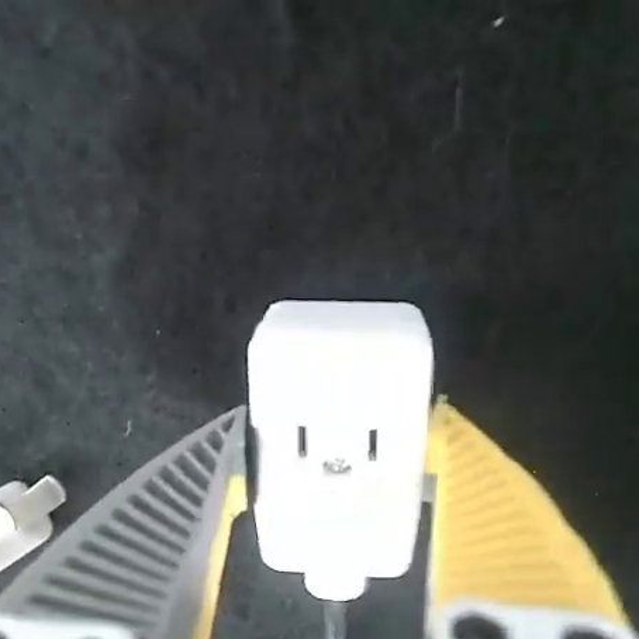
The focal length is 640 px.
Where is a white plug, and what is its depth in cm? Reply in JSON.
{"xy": [341, 372], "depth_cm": 10.4}
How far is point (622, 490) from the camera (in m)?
0.13
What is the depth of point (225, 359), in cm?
12.7
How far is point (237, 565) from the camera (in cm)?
14.4
